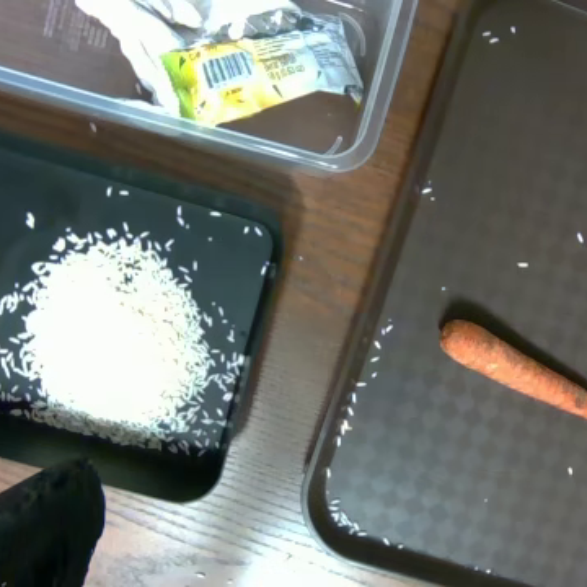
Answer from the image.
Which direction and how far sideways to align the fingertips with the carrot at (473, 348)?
right by 8.1 cm
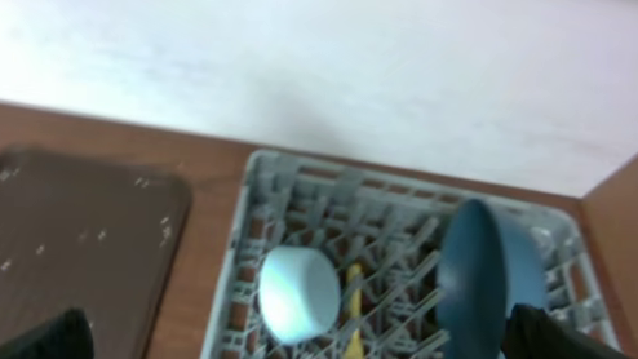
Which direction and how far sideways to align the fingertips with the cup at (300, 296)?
right by 1.0 cm
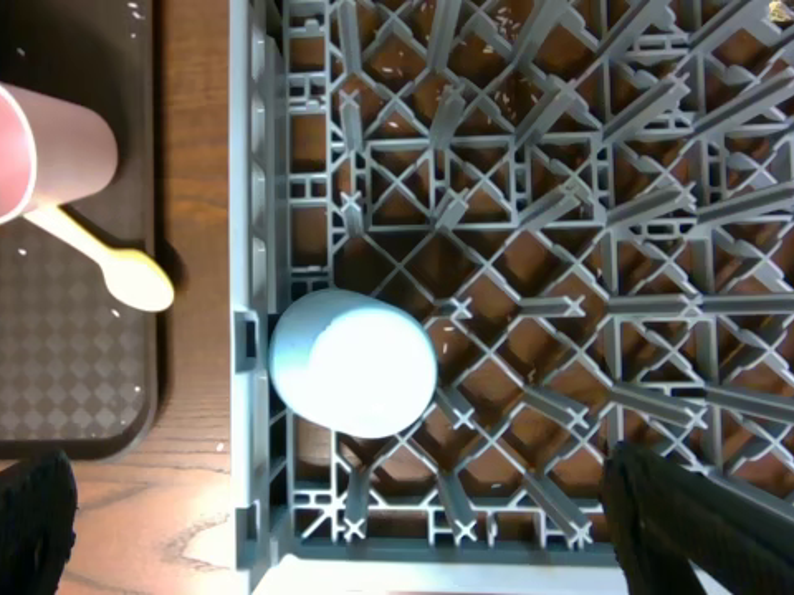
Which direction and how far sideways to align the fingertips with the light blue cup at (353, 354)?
right by 1.0 cm
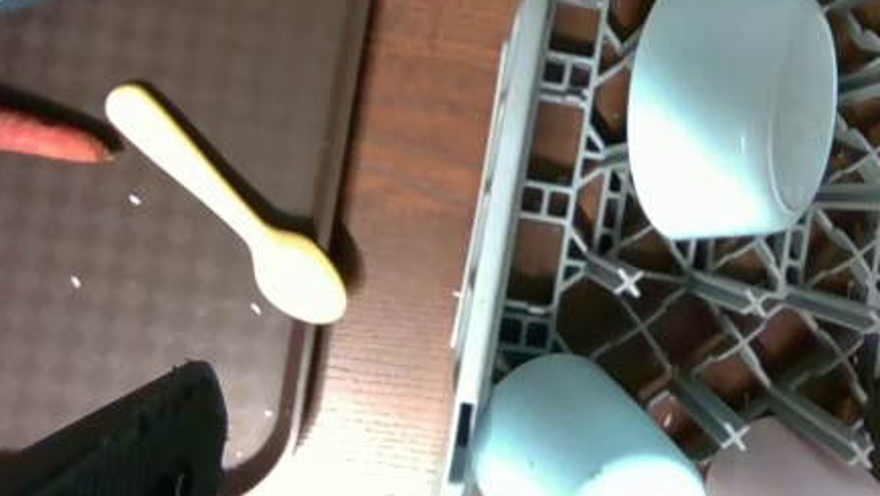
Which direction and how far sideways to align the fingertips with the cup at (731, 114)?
right by 7.0 cm
